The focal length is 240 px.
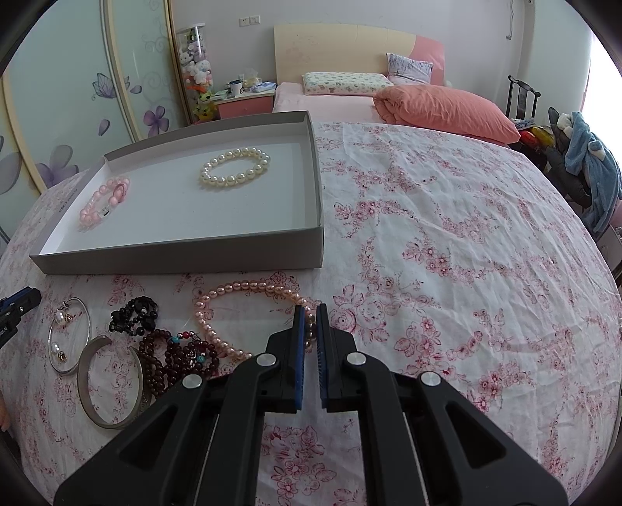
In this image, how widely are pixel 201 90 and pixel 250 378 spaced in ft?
7.196

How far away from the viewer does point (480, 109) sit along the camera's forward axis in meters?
0.772

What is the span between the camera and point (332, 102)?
1254 millimetres

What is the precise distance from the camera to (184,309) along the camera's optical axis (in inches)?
5.18

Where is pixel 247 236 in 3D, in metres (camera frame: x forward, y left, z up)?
(0.121, 0.033, 0.008)

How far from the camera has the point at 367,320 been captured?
0.127m

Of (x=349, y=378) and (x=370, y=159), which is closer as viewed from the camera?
(x=349, y=378)

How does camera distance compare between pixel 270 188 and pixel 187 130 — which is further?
pixel 187 130

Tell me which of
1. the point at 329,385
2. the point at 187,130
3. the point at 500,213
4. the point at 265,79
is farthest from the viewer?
the point at 265,79

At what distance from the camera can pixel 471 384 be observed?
9.6 centimetres

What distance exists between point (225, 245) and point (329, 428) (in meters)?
0.108

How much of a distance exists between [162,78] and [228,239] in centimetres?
211.1

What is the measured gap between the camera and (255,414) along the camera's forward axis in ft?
0.166

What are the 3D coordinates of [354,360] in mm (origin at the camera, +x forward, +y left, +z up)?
(72, -14, -35)

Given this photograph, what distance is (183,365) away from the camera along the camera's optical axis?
0.104 m

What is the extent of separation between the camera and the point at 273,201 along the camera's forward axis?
7.55 inches

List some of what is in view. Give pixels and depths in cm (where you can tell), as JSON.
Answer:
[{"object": "pink pearl necklace", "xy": [241, 287]}, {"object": "flower-print cloth", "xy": [447, 253], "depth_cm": 15.4}, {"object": "dark red bead bracelet", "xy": [175, 356]}, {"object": "orange pillow", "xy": [439, 107], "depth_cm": 79.2}, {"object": "silver cuff", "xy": [105, 376]}, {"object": "tray", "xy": [175, 253], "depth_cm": 12.8}]

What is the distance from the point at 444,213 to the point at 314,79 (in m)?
1.709
